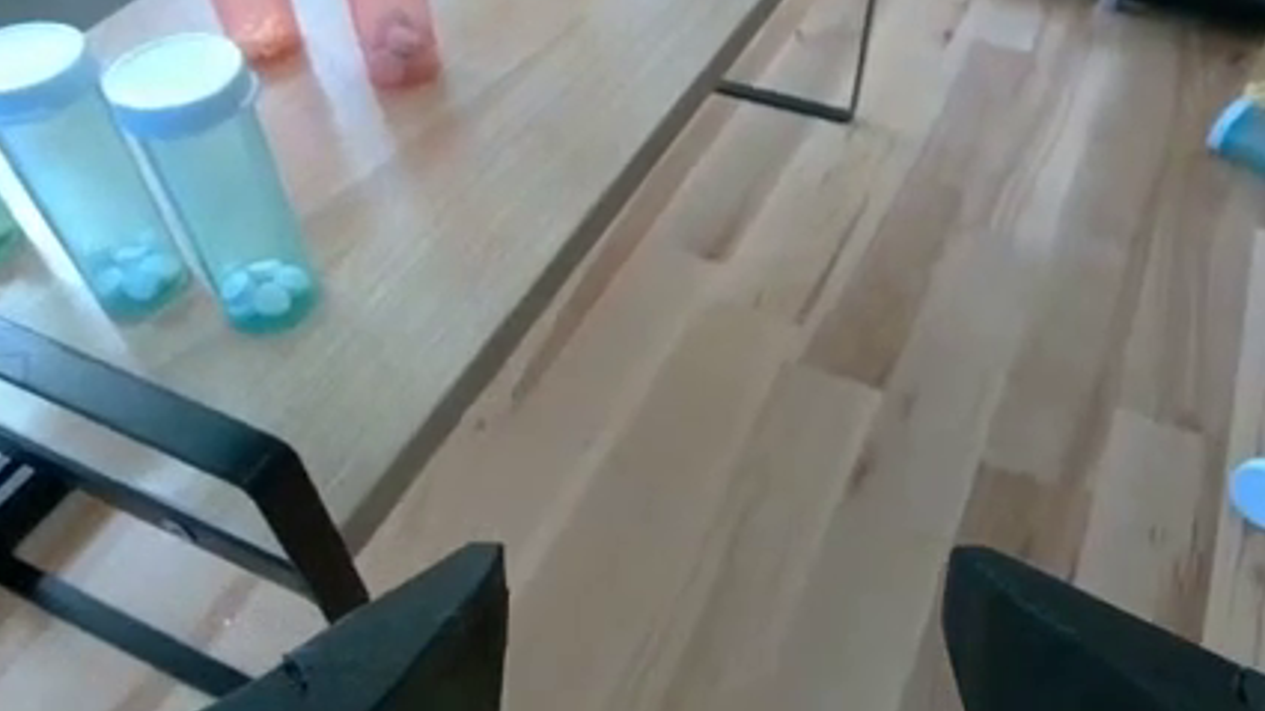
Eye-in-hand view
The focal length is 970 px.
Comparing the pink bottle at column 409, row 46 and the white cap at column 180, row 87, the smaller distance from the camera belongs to the white cap.
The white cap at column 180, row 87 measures 3 centimeters across.
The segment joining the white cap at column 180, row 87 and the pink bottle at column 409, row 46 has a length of 10 centimeters.
